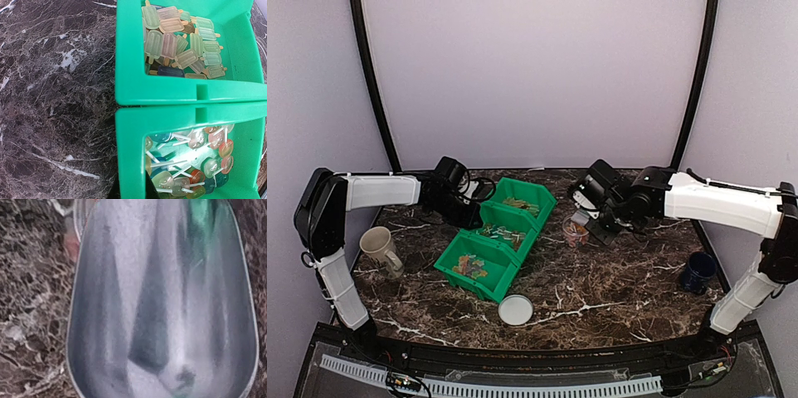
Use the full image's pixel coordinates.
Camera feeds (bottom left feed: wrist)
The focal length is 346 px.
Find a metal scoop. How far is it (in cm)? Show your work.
Position in the image: (163, 309)
Edge pixels: (68, 350), (257, 350)
Apparent size = 257 - 68 = 189 px
Real size ≈ 5.5 cm
Depth = focal length * real size / apparent size = 346 * 5.5 / 189 = 10.1 cm
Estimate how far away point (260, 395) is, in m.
0.317
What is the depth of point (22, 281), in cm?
22.8
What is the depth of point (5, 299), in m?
0.222
